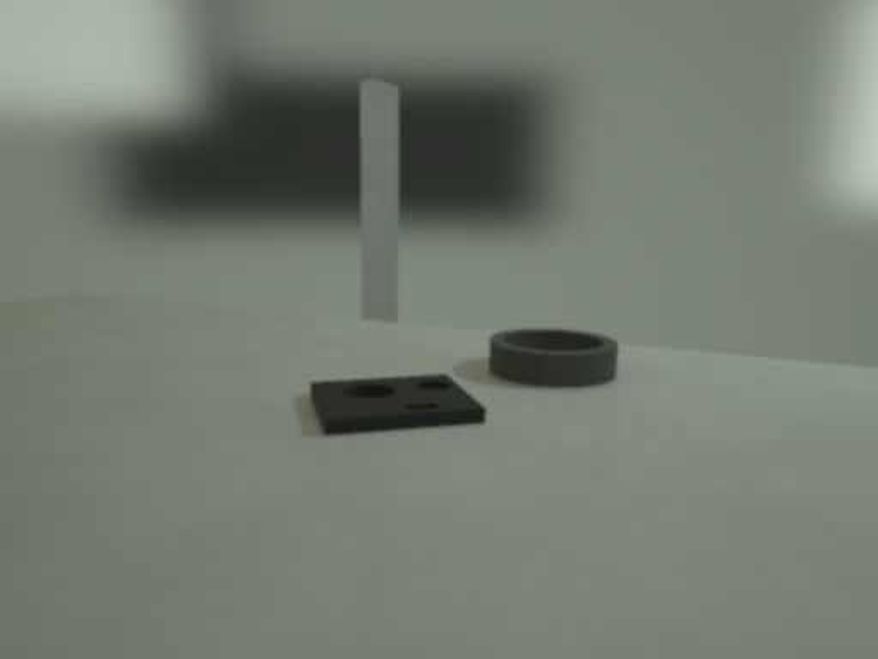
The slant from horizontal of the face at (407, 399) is 3°.
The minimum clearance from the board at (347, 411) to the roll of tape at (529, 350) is 2 inches.
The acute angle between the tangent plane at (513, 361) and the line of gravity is 0°.
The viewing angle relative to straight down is 79°.
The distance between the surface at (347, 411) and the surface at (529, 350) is 6 inches.
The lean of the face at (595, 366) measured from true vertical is 0°.
